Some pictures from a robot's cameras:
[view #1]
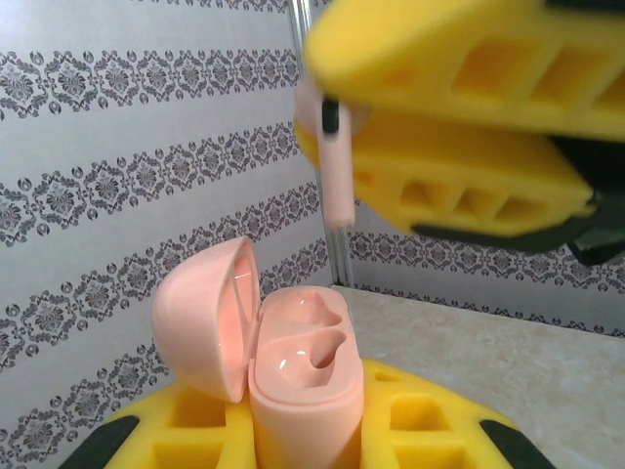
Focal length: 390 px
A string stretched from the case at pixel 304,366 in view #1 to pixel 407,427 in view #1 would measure 0.022 m.
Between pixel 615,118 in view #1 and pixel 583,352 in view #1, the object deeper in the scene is pixel 583,352 in view #1.
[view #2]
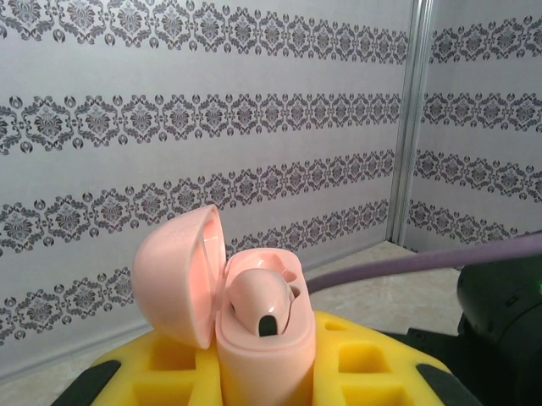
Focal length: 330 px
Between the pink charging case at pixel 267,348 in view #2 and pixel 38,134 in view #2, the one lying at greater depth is pixel 38,134 in view #2.
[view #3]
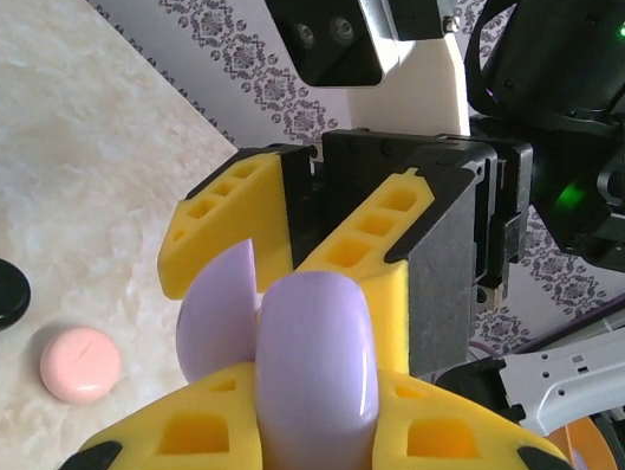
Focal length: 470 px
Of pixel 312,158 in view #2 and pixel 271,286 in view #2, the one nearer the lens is pixel 271,286 in view #2.
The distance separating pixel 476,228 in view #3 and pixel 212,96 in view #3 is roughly 0.586 m.
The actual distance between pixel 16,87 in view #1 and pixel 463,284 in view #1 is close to 0.768 m.
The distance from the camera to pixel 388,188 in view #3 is 0.135 m.
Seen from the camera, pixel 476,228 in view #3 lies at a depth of 0.150 m.
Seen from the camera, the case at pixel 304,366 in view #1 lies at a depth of 0.075 m.
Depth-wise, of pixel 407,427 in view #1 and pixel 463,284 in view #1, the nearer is pixel 407,427 in view #1.
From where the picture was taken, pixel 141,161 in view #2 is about 0.515 m away.
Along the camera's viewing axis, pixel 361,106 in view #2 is 0.746 m out.
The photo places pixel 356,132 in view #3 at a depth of 0.179 m.
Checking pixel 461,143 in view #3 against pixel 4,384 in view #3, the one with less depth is pixel 461,143 in view #3.
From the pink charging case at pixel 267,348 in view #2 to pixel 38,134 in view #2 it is 0.493 m.
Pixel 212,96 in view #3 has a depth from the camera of 0.665 m.
